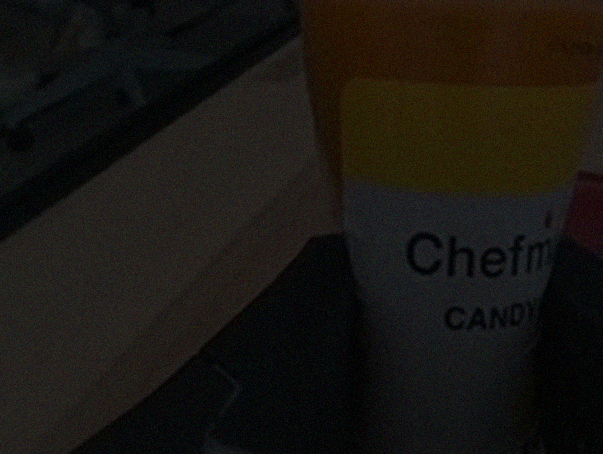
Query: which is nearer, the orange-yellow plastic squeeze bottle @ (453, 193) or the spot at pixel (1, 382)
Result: the orange-yellow plastic squeeze bottle @ (453, 193)
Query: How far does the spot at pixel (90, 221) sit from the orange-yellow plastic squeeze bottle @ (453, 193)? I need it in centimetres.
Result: ~19.2 cm
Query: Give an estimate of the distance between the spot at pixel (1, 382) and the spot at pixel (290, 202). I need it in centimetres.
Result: ~9.2 cm
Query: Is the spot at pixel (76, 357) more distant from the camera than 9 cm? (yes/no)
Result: yes
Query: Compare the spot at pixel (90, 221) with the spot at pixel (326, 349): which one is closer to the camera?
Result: the spot at pixel (326, 349)
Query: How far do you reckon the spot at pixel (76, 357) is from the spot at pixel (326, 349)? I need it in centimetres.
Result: ~14.1 cm
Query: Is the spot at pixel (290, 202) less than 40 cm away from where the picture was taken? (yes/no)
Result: yes
